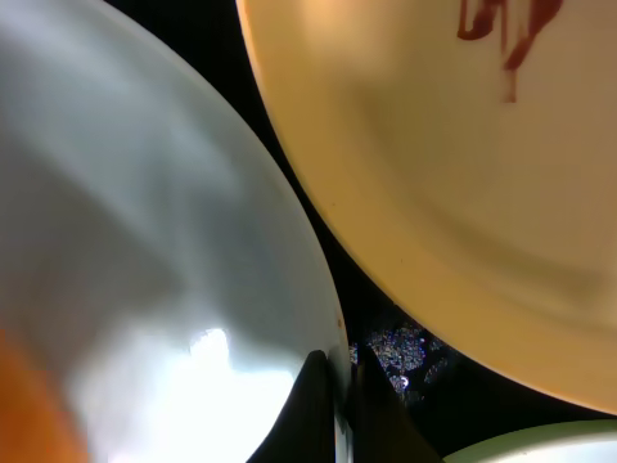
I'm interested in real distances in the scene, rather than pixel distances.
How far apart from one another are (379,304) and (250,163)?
0.04 m

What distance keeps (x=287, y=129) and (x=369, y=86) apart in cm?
1.9

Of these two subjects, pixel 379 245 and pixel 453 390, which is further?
pixel 453 390

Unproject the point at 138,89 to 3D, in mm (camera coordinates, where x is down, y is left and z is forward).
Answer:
(-28, 33, 84)

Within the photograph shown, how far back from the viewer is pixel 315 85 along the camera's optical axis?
76 mm

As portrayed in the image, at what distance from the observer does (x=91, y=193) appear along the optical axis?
0.09 metres

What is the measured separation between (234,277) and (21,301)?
2.07 inches

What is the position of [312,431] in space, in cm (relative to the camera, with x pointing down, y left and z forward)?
(2.9, -0.1, 6.1)

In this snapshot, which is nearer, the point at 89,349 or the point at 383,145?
the point at 383,145

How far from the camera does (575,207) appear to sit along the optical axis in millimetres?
83

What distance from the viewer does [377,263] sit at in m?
0.08

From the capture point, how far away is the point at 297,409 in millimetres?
68

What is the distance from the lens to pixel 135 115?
8.6 cm

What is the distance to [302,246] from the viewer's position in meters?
0.09

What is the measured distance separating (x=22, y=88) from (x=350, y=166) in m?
0.07

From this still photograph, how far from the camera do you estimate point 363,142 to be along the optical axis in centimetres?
8.0

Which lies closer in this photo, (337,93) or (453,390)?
(337,93)

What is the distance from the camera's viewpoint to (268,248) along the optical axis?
0.09 meters

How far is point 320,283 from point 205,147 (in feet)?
0.12

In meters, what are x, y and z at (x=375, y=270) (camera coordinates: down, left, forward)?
(0.007, -0.013, 0.079)

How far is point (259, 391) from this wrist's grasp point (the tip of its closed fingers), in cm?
2.0

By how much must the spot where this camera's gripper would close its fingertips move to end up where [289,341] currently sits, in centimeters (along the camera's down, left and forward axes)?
(-0.9, 0.9, 0.3)

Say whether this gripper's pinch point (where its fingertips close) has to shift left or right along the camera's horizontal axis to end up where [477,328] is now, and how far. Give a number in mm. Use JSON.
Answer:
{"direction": "right", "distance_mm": 29}

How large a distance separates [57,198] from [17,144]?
14mm
